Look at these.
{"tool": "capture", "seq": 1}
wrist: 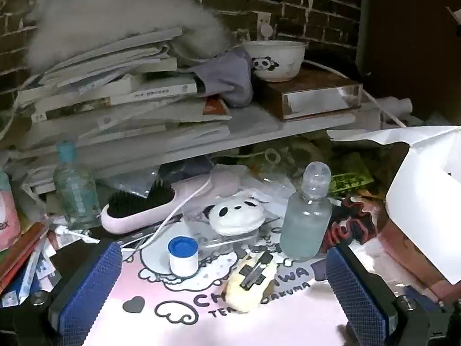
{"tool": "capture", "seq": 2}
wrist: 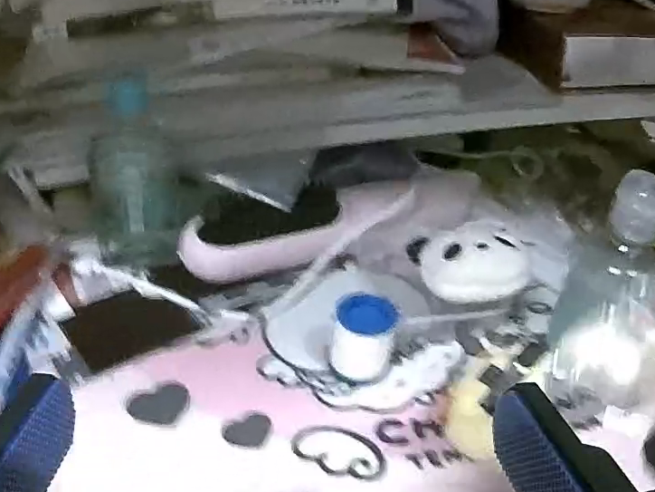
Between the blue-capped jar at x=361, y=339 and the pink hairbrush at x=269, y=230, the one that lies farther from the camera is the pink hairbrush.
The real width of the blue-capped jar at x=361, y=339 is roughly 29mm.
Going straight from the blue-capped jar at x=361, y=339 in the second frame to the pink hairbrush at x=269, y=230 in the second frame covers 94mm.
